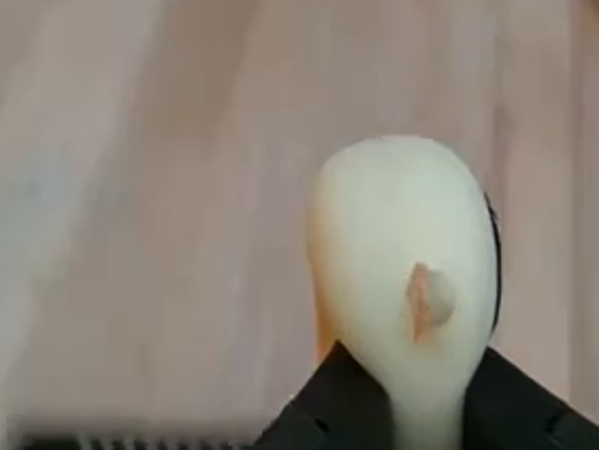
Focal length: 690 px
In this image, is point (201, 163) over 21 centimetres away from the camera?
Yes
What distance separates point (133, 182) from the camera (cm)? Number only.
31.3
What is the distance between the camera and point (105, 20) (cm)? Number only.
34.4
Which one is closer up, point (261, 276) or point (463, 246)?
point (463, 246)
